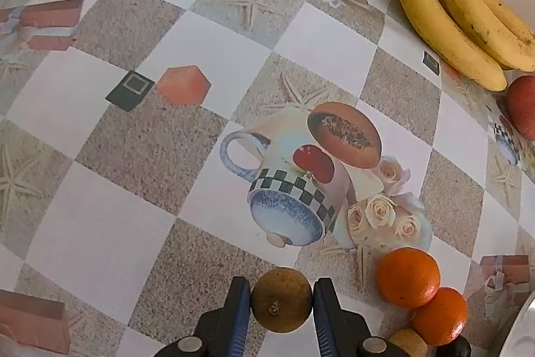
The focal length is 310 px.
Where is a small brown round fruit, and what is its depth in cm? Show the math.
Position in the image: (281, 301)
Endpoints: (279, 333), (282, 267)
Span in the image = sqrt((282 - 279)^2 + (333 - 267)^2) = 66 px
Actual span: about 2.6 cm
Depth = focal length * actual span / span in the image = 310 * 2.6 / 66 = 12.2 cm
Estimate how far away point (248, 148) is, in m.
0.17
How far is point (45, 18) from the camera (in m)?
0.14
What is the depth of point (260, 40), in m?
0.18
